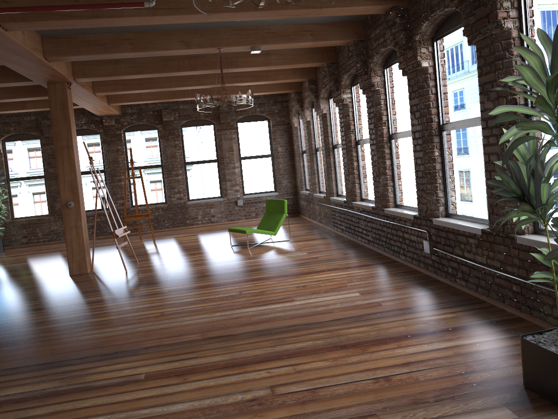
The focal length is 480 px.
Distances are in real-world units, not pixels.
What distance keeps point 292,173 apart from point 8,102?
6.95 meters

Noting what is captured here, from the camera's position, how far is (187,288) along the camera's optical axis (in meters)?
6.16

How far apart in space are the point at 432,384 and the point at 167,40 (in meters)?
5.30

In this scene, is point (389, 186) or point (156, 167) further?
point (156, 167)

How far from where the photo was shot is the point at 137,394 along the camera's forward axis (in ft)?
10.9

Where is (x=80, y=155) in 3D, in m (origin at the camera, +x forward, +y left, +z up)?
(12.50, 5.14, 0.83)

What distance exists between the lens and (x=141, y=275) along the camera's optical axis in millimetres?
7279

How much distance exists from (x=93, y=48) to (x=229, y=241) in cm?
474

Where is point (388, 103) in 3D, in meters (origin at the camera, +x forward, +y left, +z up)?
(6.84, -1.55, 1.19)

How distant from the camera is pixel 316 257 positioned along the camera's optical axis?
24.2 feet

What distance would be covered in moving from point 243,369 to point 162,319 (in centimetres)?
169

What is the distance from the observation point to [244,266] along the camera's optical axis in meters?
7.19

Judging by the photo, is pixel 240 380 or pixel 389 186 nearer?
pixel 240 380

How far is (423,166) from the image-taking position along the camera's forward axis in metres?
5.59

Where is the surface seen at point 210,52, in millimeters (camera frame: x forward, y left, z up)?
(6783, 969, 1896)

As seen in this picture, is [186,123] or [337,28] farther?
[186,123]

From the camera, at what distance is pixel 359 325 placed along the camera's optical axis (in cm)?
424

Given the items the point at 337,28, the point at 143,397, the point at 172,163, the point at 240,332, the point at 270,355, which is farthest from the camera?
the point at 172,163

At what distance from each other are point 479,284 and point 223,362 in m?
2.59

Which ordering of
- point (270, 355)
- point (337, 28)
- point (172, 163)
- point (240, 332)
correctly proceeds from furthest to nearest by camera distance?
point (172, 163), point (337, 28), point (240, 332), point (270, 355)

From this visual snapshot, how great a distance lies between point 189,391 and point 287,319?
4.86ft

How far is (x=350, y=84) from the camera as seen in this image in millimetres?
8284

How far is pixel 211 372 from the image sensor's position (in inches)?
140
